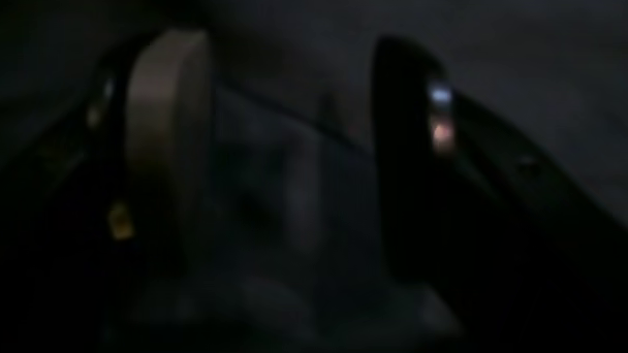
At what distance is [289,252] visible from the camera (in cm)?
19.6

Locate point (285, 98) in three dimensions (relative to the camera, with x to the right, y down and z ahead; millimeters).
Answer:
(-10, -26, 185)

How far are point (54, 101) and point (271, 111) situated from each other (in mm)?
74

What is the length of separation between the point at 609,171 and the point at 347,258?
0.292 feet

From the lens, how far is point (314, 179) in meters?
0.19

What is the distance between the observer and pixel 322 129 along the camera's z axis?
18.7cm

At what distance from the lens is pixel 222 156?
18.9cm

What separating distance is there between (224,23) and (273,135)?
0.04 meters

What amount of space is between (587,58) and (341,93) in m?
0.08

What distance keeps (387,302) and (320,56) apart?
0.09 metres

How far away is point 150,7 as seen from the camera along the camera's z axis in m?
0.18

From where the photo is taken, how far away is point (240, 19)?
181mm

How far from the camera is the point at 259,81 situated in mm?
184

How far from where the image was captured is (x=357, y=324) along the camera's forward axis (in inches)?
7.90

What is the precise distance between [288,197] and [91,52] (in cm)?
8.3

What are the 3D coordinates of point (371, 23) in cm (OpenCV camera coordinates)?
(1.8, -4.9, 18.0)

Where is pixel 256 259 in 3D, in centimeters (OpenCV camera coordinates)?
(-2.0, 2.8, 19.7)

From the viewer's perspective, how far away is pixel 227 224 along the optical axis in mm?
194
